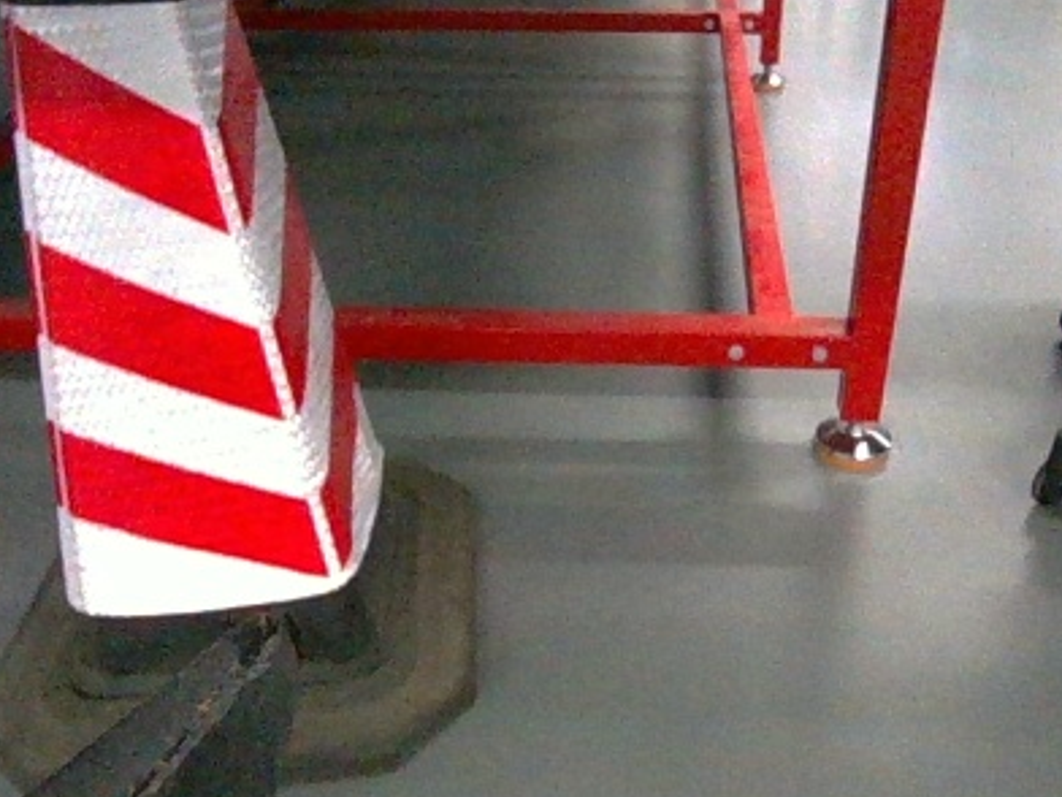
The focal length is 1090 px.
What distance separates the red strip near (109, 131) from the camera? About 636 mm.
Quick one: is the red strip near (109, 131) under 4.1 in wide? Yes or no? yes
